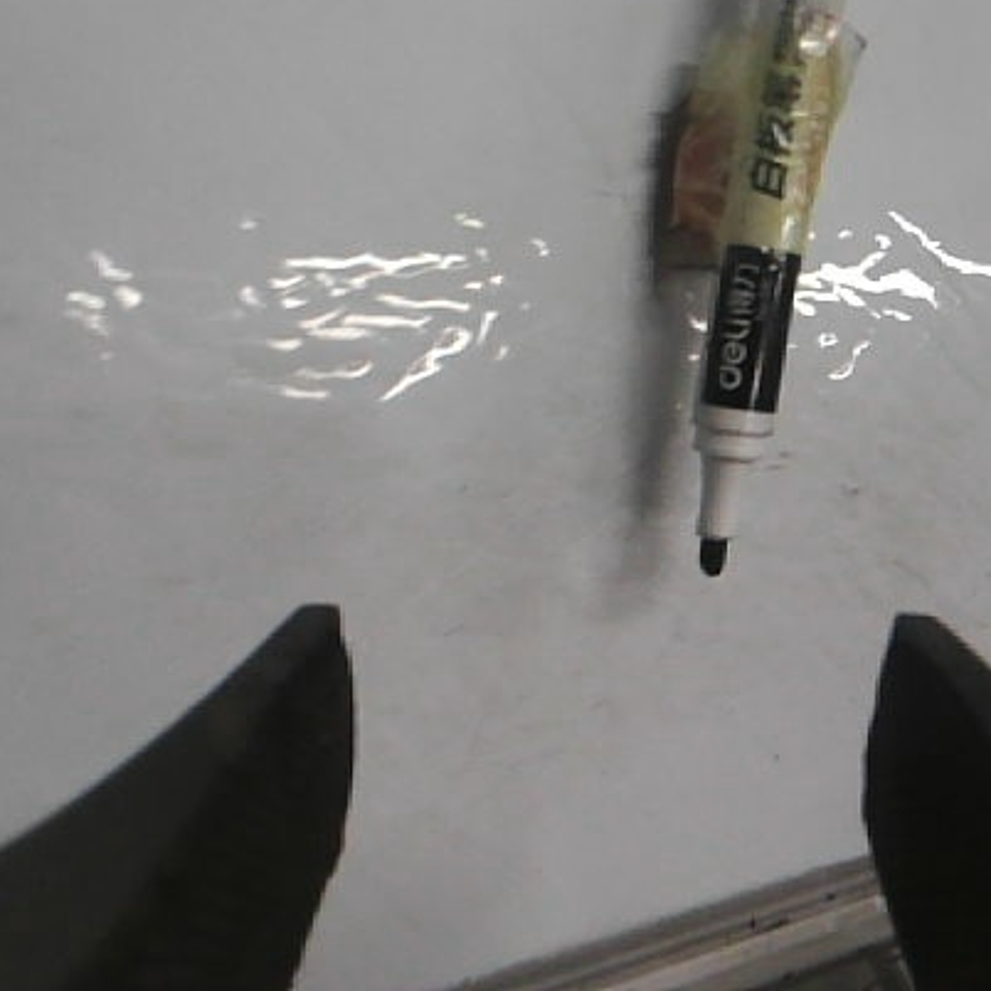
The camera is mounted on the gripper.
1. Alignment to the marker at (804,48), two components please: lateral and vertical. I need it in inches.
1.3 inches right and 1.8 inches up.
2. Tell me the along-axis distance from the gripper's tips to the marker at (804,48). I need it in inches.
Roughly 4.7 inches ahead of the tips.
